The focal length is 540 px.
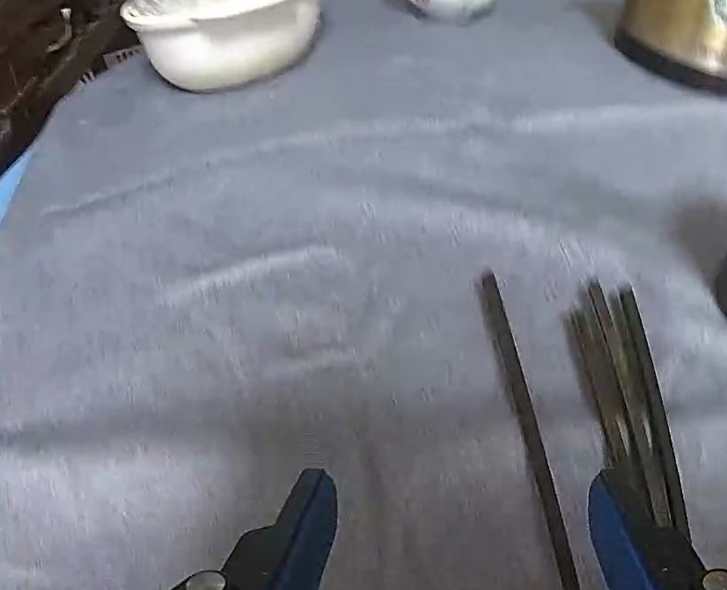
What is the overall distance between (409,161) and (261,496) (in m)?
0.23

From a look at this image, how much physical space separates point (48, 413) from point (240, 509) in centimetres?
12.3

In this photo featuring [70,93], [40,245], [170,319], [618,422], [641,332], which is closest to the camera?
[618,422]

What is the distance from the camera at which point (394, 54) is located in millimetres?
451

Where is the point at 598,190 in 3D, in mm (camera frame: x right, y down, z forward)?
(146, -69, 316)

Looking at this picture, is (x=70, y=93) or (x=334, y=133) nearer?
(x=334, y=133)

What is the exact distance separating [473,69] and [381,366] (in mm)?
298

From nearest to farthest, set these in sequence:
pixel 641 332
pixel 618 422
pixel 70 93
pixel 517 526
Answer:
pixel 517 526 < pixel 618 422 < pixel 641 332 < pixel 70 93

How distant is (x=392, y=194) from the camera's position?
32.3 centimetres

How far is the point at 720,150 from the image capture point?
1.134ft

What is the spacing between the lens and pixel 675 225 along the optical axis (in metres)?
0.29

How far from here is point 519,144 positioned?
0.35 metres

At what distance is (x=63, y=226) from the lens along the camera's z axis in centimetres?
33.7

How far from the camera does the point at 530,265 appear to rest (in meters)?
0.28

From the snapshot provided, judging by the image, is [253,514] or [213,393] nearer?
[253,514]

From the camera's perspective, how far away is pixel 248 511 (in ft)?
0.68

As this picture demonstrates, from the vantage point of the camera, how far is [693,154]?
34.3cm

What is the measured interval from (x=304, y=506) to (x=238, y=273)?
20.5 cm

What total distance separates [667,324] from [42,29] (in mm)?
620

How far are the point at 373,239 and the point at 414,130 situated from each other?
0.366 ft

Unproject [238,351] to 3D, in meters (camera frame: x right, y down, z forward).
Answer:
(-0.061, 0.026, 0.259)

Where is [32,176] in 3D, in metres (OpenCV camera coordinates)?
(-0.280, -0.103, 0.383)
